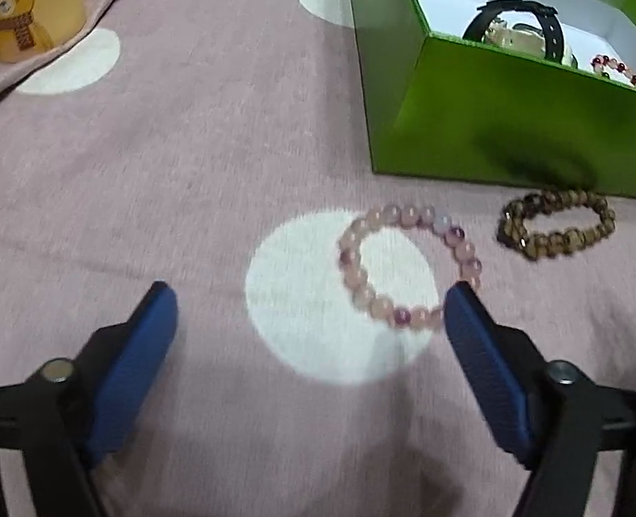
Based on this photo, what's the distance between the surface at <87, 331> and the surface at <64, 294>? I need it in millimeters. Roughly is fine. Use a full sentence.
The estimated distance from the surface at <64, 294> to the surface at <87, 331> is 17 mm.
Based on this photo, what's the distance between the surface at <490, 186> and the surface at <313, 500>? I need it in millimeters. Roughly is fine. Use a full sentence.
The estimated distance from the surface at <313, 500> to the surface at <490, 186> is 157 mm.
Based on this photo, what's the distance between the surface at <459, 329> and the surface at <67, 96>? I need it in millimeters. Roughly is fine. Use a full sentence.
The estimated distance from the surface at <67, 96> to the surface at <459, 329> is 201 mm.
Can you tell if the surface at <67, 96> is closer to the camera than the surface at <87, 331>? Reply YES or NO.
NO
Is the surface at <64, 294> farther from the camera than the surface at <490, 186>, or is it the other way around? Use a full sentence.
Comparing how far the surface at <64, 294> and the surface at <490, 186> are from the camera, the farther is the surface at <490, 186>.
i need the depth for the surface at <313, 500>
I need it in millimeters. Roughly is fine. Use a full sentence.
The surface at <313, 500> is at a depth of 121 mm.
